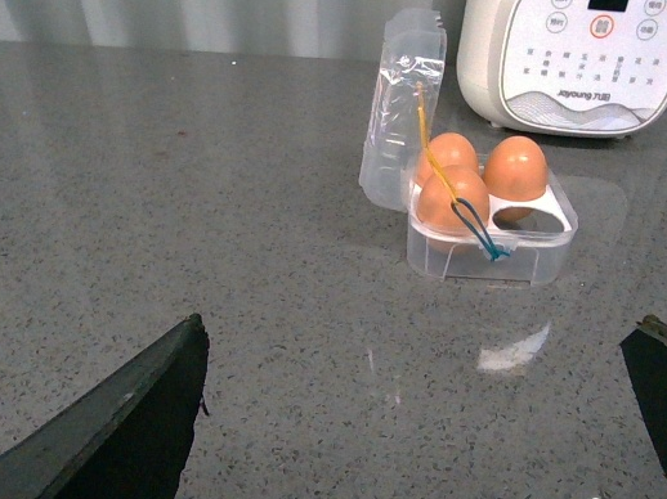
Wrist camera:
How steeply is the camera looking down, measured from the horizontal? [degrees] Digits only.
35
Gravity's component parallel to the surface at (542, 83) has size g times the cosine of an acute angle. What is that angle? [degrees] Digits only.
1
